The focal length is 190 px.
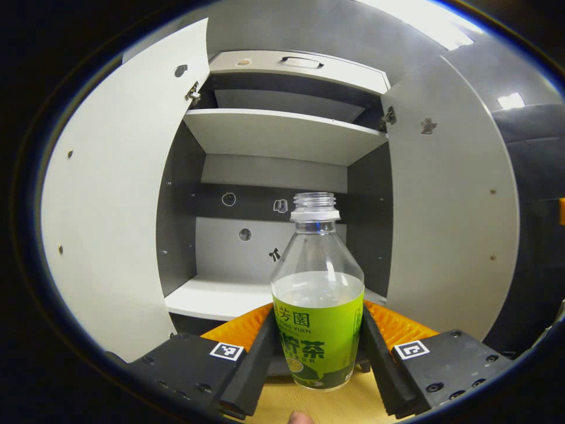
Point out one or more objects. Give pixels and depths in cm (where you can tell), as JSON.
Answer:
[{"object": "cabinet", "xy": [277, 132], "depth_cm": 44.4}, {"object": "wooden worktop", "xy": [330, 403]}]

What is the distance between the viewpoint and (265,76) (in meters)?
0.38

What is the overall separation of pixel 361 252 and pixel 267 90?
2.005 feet

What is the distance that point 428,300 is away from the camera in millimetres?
210

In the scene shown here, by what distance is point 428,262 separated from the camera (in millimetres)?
236

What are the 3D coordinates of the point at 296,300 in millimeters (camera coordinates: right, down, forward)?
(6, 55, 93)

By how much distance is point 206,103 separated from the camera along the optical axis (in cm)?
41.7

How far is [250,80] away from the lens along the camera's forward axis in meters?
0.40

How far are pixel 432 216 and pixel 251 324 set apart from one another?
315 mm

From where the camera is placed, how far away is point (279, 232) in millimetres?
601

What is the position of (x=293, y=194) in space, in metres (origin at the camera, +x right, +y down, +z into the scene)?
(0.037, -0.065, 0.618)

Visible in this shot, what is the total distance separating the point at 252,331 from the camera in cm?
9.6

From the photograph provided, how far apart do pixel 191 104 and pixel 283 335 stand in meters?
0.50

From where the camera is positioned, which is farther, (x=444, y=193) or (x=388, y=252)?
(x=388, y=252)

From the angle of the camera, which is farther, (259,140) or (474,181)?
(259,140)

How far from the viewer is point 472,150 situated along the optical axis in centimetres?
15.5

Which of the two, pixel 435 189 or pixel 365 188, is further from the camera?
pixel 365 188

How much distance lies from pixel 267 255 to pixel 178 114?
0.51 m
